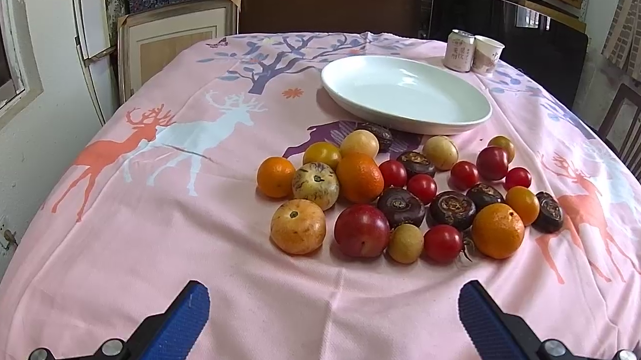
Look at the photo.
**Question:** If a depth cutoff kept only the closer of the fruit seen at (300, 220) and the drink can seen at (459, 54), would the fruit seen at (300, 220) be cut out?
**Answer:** No

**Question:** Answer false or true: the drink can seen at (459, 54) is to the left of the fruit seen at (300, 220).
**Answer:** False

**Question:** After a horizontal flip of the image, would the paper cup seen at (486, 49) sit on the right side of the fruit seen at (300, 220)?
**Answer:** No

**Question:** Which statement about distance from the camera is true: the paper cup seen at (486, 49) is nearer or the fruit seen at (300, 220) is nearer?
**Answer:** The fruit is nearer

